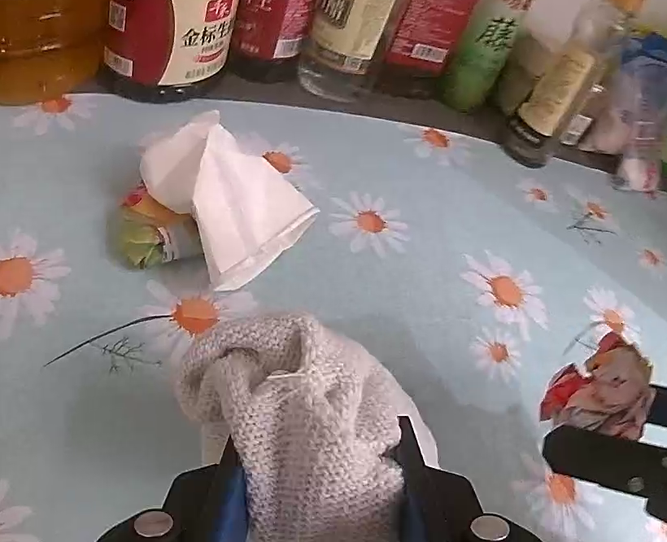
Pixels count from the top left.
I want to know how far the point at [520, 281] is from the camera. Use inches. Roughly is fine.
13 in
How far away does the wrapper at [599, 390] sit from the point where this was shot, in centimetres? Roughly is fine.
17 cm
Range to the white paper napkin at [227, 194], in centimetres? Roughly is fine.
23 cm
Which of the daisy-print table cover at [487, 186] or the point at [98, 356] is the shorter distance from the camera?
the point at [98, 356]
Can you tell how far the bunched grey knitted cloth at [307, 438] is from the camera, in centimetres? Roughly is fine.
10 cm
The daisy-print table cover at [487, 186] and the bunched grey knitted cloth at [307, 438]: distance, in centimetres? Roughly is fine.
34 cm
